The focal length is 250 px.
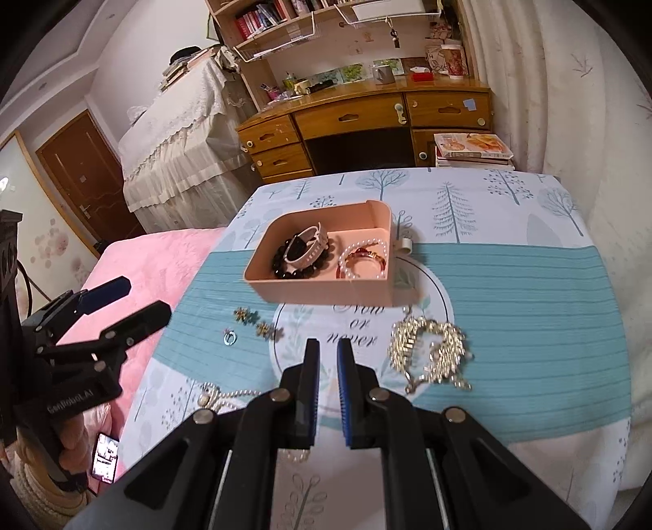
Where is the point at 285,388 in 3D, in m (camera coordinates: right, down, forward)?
(-0.015, 0.039, 0.084)

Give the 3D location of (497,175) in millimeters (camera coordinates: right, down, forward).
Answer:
(302, -187, 338)

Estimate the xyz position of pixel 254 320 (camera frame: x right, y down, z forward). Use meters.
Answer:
(-0.095, 0.051, 0.311)

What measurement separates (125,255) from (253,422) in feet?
4.932

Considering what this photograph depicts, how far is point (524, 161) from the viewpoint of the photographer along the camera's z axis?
56.1 centimetres

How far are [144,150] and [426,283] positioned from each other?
2117 mm

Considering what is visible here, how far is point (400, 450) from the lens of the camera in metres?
0.051

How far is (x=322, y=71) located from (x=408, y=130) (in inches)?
29.09

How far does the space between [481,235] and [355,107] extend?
852 mm

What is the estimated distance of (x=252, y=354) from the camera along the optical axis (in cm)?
27.9

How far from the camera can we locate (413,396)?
0.196 metres

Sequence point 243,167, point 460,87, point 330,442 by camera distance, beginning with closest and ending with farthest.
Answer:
point 330,442 → point 460,87 → point 243,167

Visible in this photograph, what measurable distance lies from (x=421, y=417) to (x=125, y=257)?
1.499 m

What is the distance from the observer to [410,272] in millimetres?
281

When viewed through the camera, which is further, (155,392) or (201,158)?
(201,158)

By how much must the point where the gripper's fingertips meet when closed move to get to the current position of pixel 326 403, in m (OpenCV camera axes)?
(-0.002, 0.080, 0.089)

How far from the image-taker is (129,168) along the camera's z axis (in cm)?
151.4

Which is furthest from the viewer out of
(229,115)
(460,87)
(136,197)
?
(136,197)

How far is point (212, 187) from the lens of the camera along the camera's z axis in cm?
131.1

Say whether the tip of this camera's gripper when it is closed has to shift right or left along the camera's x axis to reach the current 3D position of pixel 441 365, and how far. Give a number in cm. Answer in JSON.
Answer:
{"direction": "right", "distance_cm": 10.0}

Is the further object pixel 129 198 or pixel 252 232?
pixel 129 198

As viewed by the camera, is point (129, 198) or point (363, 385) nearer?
point (363, 385)

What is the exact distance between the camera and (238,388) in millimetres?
255

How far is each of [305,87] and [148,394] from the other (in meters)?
1.529

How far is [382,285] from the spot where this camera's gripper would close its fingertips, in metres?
0.120

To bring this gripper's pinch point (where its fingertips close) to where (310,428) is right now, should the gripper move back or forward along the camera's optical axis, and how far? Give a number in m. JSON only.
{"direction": "back", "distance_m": 0.063}

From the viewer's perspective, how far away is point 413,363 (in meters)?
0.216
